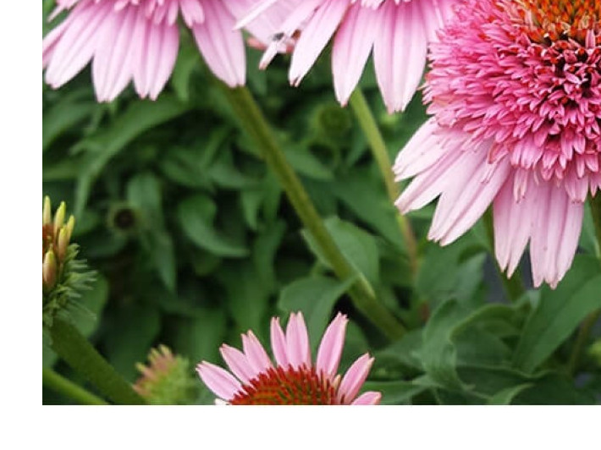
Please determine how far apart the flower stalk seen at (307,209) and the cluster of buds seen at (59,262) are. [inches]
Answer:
3.3 inches.
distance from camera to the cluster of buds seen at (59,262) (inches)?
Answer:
15.1 inches.
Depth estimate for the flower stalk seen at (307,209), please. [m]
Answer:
0.441 metres.
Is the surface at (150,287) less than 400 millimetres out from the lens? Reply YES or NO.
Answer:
NO.
